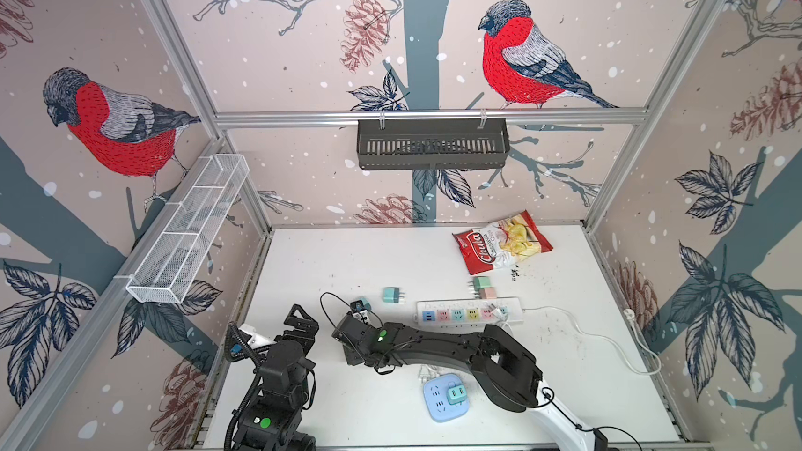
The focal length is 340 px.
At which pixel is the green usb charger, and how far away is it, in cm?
(479, 282), 104.7 cm
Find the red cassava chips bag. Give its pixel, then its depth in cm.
(498, 245), 111.5 cm
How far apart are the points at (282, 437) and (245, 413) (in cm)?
7.8
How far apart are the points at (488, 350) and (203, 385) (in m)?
0.793
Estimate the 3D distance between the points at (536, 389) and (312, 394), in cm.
41.0
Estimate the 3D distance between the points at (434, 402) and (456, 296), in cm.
32.3
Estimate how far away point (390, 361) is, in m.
0.683
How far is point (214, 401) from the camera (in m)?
0.872
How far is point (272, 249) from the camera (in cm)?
118.3
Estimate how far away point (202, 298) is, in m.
0.926
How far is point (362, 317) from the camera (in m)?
0.834
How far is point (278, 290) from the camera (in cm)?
106.5
